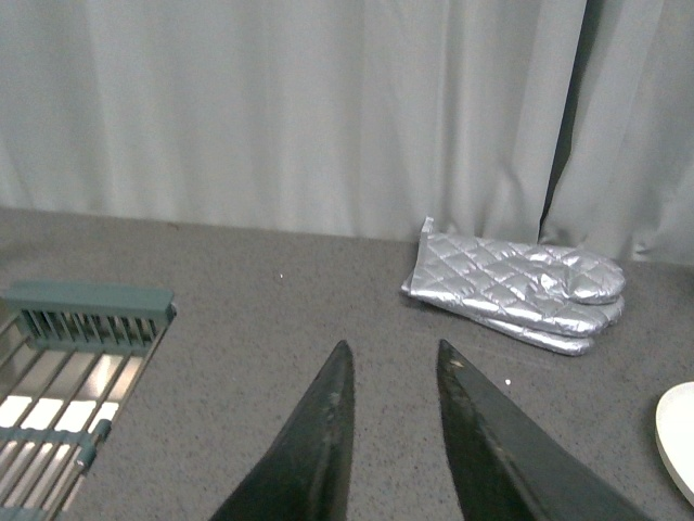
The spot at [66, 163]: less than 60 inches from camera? yes
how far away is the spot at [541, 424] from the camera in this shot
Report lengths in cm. 40.4
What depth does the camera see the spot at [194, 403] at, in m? 0.399
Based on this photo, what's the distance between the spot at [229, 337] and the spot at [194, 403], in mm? 89
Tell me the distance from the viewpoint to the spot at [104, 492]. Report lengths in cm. 33.2
